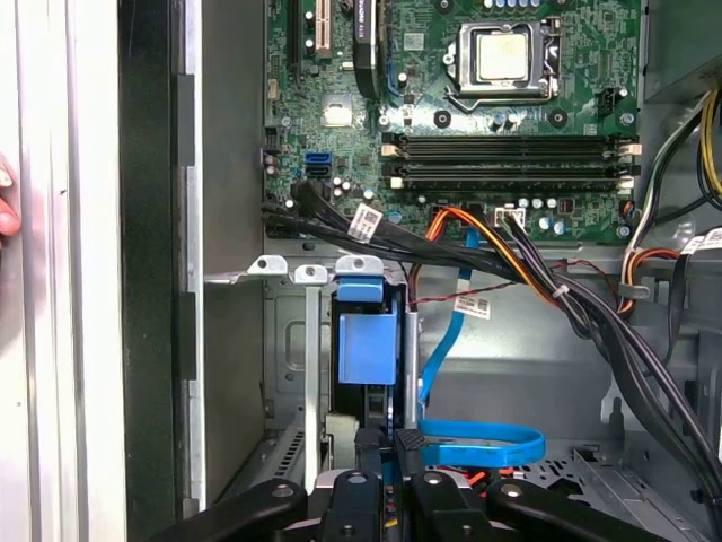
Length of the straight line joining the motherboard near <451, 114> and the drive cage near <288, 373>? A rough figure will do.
approximately 213 millimetres
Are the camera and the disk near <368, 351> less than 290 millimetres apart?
yep
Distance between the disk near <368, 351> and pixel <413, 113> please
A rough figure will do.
approximately 193 millimetres
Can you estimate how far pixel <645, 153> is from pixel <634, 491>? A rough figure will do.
approximately 215 millimetres
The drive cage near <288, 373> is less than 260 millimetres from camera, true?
nope
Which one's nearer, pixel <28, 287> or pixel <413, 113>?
pixel <413, 113>
